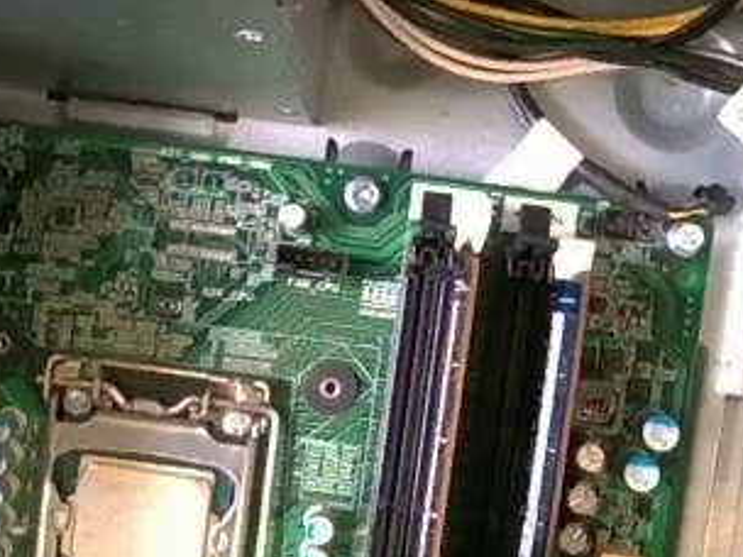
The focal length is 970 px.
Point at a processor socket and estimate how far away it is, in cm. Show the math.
Pixel: (160, 489)
Endpoints: (41, 503), (260, 527)
Size in the image = sqrt((260 - 41)^2 + (527 - 503)^2) = 220 px
Physical size ≈ 4.9 cm
Distance = focal length * physical size / size in the image = 970 * 4.9 / 220 = 21.6 cm
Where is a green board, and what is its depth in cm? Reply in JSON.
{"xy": [125, 250], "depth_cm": 21.6}
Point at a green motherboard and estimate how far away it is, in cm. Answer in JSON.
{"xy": [40, 401], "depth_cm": 21.6}
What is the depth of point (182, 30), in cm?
14.9
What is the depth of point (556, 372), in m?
0.193
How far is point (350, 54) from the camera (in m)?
0.223
